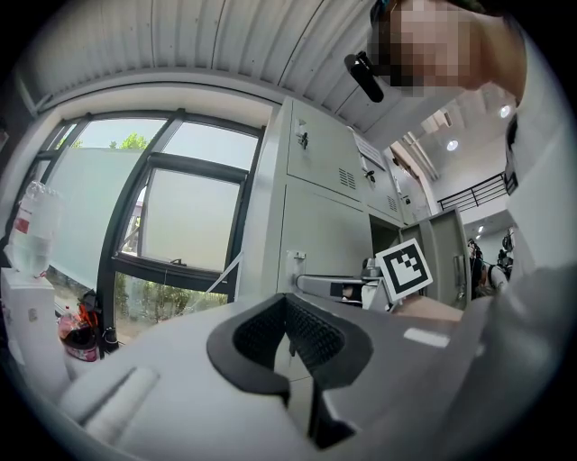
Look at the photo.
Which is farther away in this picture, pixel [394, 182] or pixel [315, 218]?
pixel [394, 182]
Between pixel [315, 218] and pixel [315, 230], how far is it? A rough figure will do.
About 3 cm apart.
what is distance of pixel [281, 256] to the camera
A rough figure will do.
25 cm from the camera.
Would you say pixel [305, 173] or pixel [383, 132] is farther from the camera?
Pixel [383, 132] is the farther one.
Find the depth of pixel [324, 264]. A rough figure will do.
Roughly 28 cm from the viewpoint.
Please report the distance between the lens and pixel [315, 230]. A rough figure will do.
The camera is 30 cm from pixel [315, 230].
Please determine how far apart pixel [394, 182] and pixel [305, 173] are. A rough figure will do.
They're about 59 cm apart.
